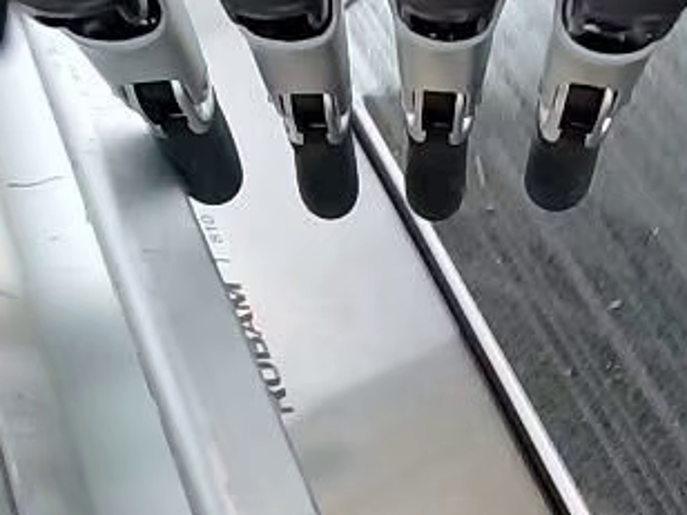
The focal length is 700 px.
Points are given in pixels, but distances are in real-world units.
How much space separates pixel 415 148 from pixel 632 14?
7.2cm

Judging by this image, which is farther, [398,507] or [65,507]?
[398,507]

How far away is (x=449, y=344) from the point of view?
0.677ft

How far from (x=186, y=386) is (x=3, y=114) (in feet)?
0.177

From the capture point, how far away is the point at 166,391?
9.1cm

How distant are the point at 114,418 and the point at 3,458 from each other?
0.051 ft

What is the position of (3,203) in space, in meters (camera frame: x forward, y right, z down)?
(0.108, -0.048, -0.008)

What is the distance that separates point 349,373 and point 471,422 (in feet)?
0.117

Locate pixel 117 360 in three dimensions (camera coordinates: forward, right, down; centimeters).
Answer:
(10.1, -3.1, 1.4)

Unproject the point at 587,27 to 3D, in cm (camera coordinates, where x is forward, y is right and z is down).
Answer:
(9.5, 3.4, -3.2)

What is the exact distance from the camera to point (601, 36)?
0.096m

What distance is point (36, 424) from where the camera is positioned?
0.098 meters

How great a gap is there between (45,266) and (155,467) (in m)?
0.033

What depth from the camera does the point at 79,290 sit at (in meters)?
0.105

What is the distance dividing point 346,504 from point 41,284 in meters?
0.098

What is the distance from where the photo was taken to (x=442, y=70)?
4.82 inches

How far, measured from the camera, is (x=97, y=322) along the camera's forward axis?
103mm

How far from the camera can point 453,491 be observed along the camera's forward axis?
0.615 ft

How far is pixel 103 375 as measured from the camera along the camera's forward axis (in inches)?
3.95
